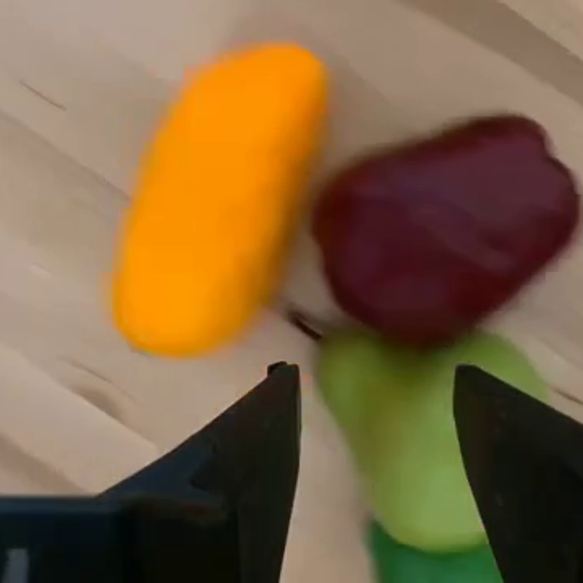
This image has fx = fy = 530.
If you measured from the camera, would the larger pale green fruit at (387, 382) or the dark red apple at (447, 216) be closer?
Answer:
dark red apple
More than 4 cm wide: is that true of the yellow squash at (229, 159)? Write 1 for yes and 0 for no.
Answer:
1
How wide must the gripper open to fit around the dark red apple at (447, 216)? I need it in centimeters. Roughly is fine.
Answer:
8
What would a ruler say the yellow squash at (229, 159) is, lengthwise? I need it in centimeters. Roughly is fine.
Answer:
11
